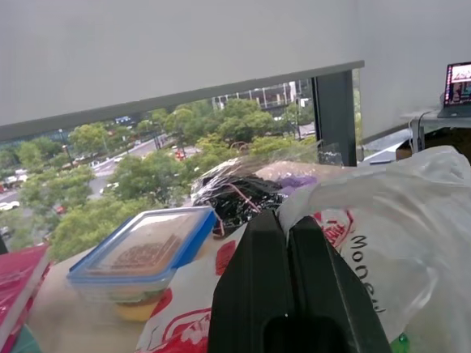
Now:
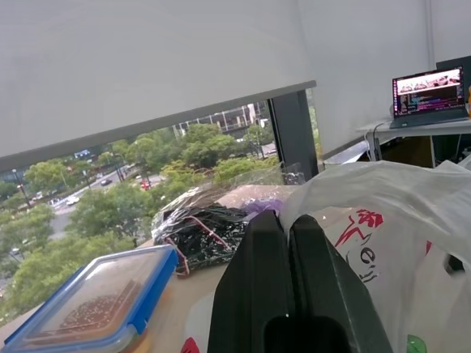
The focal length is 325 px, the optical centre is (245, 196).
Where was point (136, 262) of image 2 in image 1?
[179, 219]
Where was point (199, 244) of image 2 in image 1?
[235, 209]
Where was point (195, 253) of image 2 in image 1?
[231, 218]
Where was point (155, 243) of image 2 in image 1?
[194, 204]
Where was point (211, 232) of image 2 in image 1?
[247, 200]
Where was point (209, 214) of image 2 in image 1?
[247, 184]
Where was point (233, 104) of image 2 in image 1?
[277, 79]
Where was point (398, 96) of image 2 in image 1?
[451, 84]
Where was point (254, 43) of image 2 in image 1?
[304, 18]
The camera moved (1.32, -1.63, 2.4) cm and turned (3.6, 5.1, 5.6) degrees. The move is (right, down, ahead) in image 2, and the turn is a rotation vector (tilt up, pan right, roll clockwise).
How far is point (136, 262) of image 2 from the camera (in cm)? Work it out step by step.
Same point in image 1: (179, 219)
Lens distortion: small
With the camera's turn undone = (179, 219) rotated by (-3.6, -5.1, -5.6) degrees = (151, 248)
Shift in x = 151 - 136 = 15 px
Pixels from centre = 151 - 245 = -94 px
Depth = (focal length * move right - pixels from centre * move ahead) / shift = (325 * 1.32 - (-94) * 2.4) / 15 = (429 - (-225.6)) / 15 = 654.6 / 15 = 43.6 cm
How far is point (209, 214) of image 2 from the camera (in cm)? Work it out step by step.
Same point in image 1: (247, 184)
Lens distortion: small
With the camera's turn undone = (247, 184) rotated by (-3.6, -5.1, -5.6) degrees = (218, 206)
Shift in x = 218 - 209 = 9 px, too small to triangulate
Depth by eye ≈ 52.8 cm
